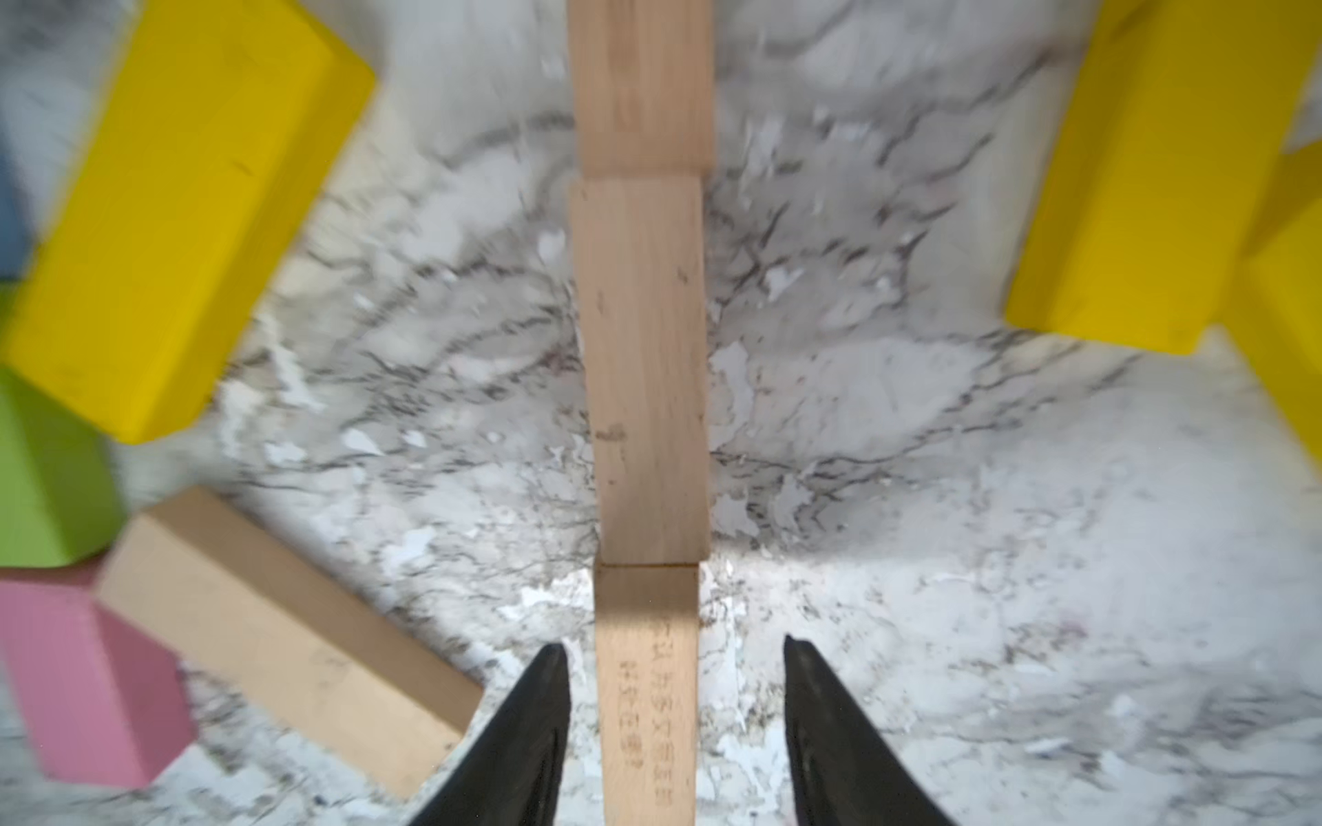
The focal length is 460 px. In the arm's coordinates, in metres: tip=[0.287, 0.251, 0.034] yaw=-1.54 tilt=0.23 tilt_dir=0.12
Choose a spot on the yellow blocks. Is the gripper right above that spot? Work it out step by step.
Yellow blocks: at (1137, 179)
Spot straight below the gripper: (668, 630)
Offset right in the picture ≈ 0.082 m
Offset up in the picture ≈ 0.090 m
Picture right, in the arm's axes = (cos(yaw), sin(yaw)) = (cos(-1.54), sin(-1.54)) = (0.031, -1.000)
Picture up, in the arm's axes = (-sin(yaw), cos(yaw)) = (1.000, 0.031)
Move = offset right * picture right + offset up * picture up = 0.082 * (0.031, -1.000) + 0.090 * (1.000, 0.031) = (0.093, -0.079) m
Goal = tip + move = (0.287, 0.251) + (0.093, -0.079) = (0.380, 0.172) m
Length of the move = sqrt(0.093^2 + (-0.079)^2) = 0.122 m
Lined up (within 0.02 m)? 0.122 >= 0.02, so no
